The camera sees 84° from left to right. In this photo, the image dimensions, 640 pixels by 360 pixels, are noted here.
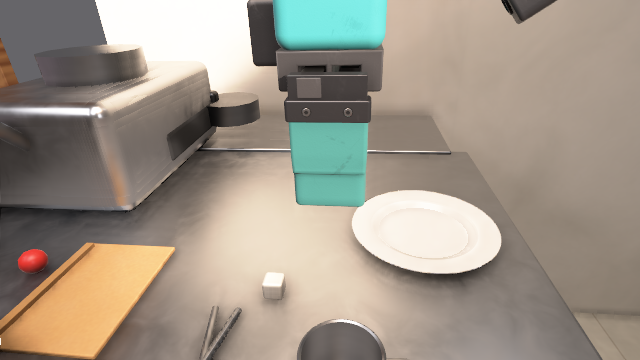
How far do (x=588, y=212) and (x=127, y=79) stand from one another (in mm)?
1611

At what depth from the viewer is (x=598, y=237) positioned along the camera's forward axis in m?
1.43

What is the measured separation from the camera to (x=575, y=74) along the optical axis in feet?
3.82

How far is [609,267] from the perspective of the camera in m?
1.49

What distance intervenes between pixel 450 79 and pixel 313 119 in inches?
46.10

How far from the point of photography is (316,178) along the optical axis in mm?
193

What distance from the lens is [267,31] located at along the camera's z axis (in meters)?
0.20

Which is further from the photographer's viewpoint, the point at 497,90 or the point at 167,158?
the point at 497,90

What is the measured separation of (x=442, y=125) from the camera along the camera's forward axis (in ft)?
4.22

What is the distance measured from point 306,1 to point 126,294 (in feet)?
1.75

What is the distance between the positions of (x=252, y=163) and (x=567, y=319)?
2.435ft

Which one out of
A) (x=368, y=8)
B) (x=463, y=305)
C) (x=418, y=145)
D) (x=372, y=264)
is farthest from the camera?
(x=418, y=145)

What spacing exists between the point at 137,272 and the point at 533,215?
1.41m

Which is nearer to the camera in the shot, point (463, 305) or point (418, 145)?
point (463, 305)

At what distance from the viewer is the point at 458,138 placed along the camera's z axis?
1303 millimetres

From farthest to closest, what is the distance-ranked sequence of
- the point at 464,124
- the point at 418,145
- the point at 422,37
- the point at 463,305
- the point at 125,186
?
the point at 464,124
the point at 422,37
the point at 418,145
the point at 125,186
the point at 463,305

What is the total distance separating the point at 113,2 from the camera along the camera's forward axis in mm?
1215

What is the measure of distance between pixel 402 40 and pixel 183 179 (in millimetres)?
809

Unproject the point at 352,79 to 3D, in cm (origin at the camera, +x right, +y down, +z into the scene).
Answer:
(1.5, -4.6, 16.6)

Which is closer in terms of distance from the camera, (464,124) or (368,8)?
(368,8)

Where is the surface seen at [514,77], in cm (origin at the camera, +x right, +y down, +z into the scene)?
(64.3, -33.9, 118.8)

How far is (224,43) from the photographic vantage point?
4.061 ft

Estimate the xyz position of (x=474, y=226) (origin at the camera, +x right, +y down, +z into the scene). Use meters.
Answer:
(0.281, 0.085, 0.654)
